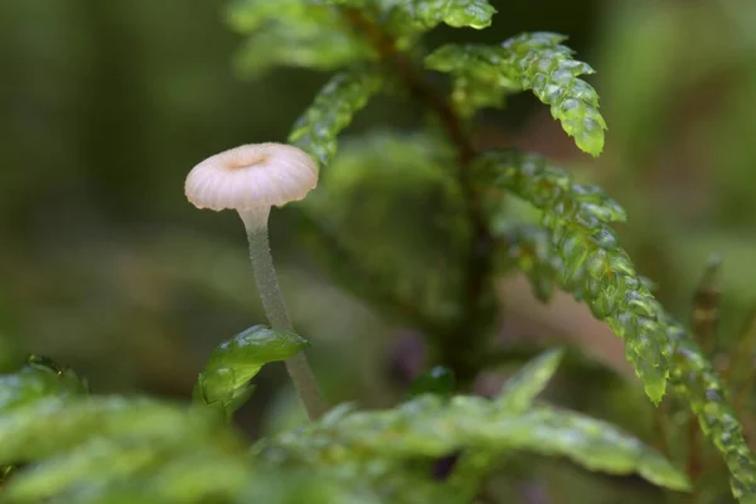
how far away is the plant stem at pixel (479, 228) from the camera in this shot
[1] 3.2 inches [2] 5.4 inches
1
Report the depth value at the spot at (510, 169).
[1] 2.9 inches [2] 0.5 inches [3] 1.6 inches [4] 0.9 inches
1
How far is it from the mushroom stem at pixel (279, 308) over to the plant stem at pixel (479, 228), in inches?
0.8 inches.
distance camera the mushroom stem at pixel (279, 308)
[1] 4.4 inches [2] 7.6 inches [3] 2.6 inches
3
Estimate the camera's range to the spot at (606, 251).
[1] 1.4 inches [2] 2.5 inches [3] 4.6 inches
2
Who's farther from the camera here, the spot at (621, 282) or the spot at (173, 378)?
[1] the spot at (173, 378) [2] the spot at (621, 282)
1
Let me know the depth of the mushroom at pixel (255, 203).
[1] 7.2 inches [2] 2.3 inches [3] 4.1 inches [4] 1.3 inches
2
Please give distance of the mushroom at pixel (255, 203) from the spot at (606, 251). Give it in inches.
0.7 inches.
